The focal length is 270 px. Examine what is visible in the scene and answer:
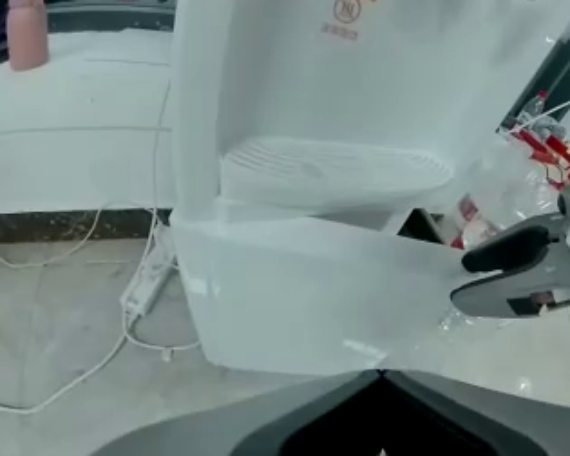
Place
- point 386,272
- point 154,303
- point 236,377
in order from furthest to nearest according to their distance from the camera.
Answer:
point 154,303 → point 236,377 → point 386,272

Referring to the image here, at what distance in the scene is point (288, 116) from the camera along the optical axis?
207 mm

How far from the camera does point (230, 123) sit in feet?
0.607

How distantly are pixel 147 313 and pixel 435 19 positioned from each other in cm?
65.4

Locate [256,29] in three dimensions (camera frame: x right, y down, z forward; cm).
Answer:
(-2.4, -11.5, 14.9)

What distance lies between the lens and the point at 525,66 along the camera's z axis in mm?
171

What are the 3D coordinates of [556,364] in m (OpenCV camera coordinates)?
(0.881, 0.491, 0.560)

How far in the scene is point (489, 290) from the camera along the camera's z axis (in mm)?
172

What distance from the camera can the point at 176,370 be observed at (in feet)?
1.644

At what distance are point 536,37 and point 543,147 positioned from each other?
45.1 cm

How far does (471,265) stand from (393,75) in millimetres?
200

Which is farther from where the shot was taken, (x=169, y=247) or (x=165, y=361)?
(x=169, y=247)

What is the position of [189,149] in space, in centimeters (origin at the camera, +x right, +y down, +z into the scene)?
(-6.2, -4.9, 17.9)

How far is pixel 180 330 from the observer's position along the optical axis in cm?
55.3

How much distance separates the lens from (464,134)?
0.796 ft

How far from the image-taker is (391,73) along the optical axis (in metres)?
0.192

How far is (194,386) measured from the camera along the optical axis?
48.7cm

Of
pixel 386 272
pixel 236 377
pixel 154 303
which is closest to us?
pixel 386 272

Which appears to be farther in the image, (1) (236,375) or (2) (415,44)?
(1) (236,375)

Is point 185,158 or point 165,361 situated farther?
point 165,361

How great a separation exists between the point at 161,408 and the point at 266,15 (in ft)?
1.886

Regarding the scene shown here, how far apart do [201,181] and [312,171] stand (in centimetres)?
7.8

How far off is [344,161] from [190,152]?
11.5 centimetres
